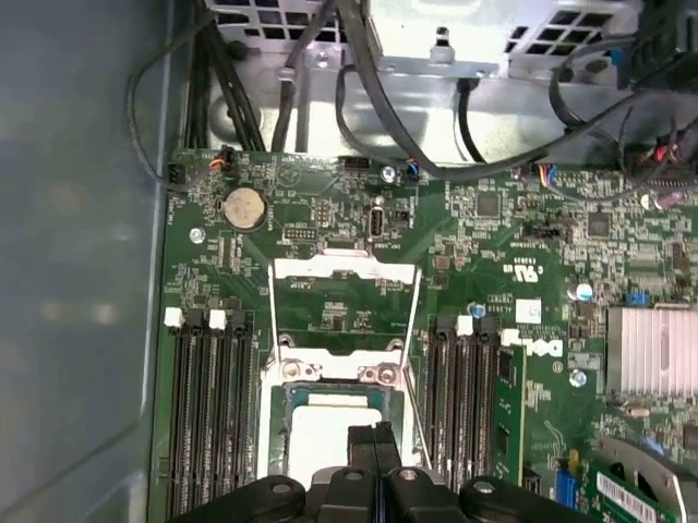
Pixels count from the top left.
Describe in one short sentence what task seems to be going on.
A gripper seems to be working on the processor socket area of a computer motherboard.

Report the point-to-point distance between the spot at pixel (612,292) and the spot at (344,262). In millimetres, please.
138

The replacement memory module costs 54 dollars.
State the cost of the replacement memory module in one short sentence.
The replacement memory module costs 54 dollars.

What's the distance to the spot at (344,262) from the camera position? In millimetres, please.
213

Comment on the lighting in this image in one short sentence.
The scene is brightly lit, with some shiny metal and pale parts looking washed out.

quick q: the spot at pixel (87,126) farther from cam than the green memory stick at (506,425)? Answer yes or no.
No.

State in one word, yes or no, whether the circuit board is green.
Yes

